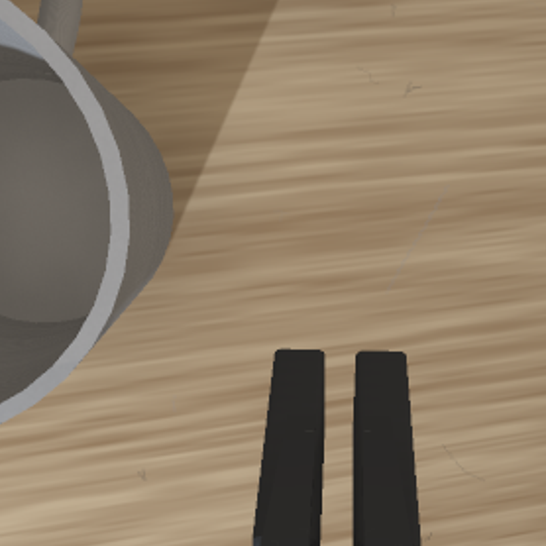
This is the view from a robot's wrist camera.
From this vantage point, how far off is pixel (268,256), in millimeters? 231
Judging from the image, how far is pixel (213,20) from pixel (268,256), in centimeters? 7
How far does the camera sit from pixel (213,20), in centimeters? 22
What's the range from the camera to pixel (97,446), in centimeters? 23
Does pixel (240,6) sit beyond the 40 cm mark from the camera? no
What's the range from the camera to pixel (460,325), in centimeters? 24
